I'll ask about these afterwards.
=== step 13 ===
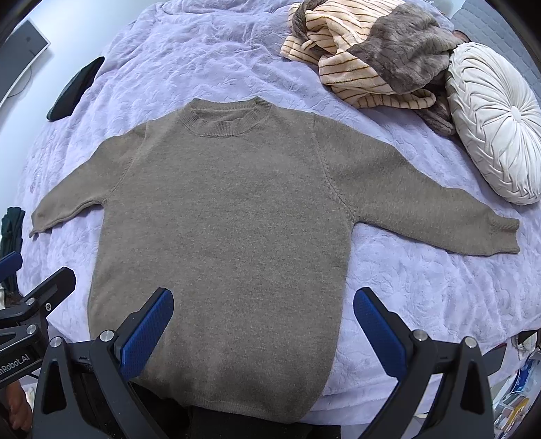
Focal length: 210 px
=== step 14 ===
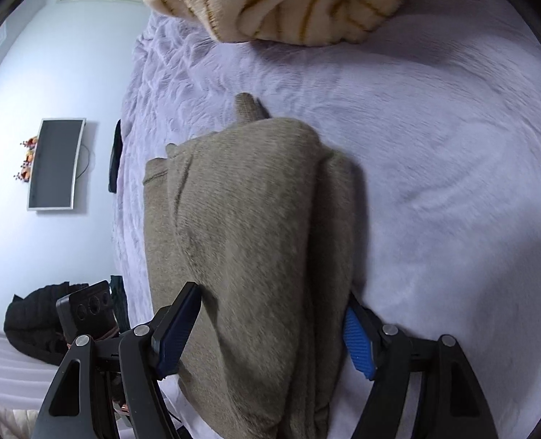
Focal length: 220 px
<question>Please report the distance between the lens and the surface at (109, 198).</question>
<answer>~139.6 cm</answer>
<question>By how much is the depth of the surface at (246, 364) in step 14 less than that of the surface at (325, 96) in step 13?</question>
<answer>25.3 cm</answer>
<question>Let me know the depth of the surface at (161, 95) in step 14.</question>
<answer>~31.8 cm</answer>
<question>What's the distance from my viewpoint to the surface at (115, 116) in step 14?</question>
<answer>~138.0 cm</answer>
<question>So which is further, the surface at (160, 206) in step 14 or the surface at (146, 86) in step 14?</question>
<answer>the surface at (146, 86) in step 14</answer>
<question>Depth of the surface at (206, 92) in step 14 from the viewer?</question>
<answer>~19.9 cm</answer>
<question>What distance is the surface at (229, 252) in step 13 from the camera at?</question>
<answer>~28.1 cm</answer>
